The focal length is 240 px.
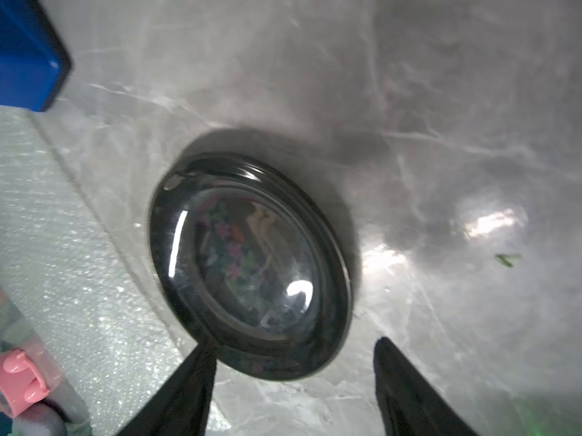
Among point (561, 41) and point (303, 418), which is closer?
point (561, 41)

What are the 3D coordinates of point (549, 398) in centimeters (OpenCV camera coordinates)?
(12.6, 8.3, 12.7)

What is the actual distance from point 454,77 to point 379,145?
37mm

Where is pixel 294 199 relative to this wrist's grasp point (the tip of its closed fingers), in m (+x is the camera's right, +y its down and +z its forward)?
(0.006, -0.059, 0.040)

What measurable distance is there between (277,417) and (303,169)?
7.86 inches

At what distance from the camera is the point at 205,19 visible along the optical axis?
12.8 cm

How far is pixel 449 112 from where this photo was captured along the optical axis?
0.108 m

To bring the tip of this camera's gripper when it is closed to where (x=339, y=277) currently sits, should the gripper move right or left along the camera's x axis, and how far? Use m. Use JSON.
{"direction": "right", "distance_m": 0.031}

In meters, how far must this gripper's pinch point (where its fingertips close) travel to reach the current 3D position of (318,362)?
0.078

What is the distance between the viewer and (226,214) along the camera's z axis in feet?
0.510

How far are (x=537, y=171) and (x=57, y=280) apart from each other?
424 millimetres

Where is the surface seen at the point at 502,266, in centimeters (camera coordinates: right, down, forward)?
(9.6, 2.0, 11.7)

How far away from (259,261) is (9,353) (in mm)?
610

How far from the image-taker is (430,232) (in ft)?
0.405

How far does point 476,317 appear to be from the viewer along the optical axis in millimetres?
128

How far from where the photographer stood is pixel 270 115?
133mm

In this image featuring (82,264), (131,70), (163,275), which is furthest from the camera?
(82,264)

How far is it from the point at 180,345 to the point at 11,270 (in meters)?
0.303

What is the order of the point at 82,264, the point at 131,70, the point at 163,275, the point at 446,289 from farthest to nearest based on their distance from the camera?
the point at 82,264, the point at 163,275, the point at 131,70, the point at 446,289

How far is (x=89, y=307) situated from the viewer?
0.880 ft

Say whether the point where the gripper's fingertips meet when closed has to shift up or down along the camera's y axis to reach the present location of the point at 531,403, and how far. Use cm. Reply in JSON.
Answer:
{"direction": "down", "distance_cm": 3.8}

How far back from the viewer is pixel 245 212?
5.91 inches

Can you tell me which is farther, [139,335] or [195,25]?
[139,335]

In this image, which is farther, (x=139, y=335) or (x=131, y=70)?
(x=139, y=335)

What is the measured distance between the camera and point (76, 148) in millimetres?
196

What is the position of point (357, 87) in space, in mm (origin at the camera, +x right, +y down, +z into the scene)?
(31, -57, 116)

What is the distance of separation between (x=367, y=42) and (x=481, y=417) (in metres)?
0.195
